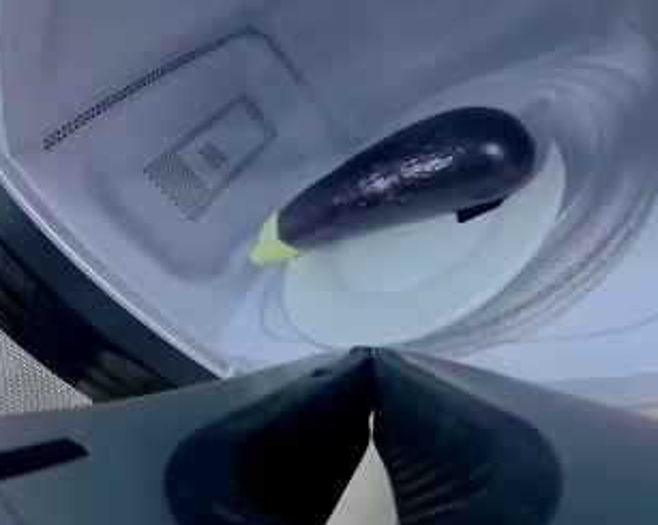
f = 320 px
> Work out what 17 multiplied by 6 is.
17 multiplied by 6 is 102.
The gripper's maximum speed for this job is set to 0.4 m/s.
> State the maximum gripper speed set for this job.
0.4 m/s
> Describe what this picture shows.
A robot gripper is in front of an open microwave that holds a dark purple eggplant resting on a white plate.
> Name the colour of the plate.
White
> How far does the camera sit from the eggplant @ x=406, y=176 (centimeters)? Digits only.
12.4
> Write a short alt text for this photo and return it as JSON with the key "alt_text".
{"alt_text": "A wrist camera view of an eggplant on a plate inside a microwave, with gripper fingers in the foreground"}
